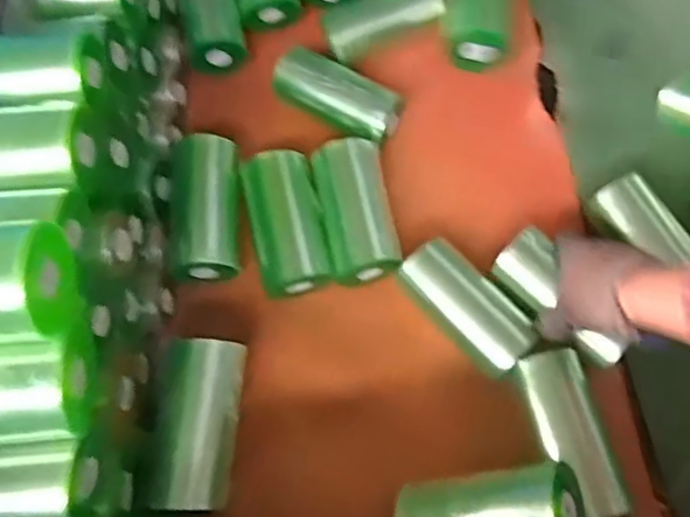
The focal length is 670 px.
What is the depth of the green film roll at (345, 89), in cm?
65.0
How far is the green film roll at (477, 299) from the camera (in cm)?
56.2
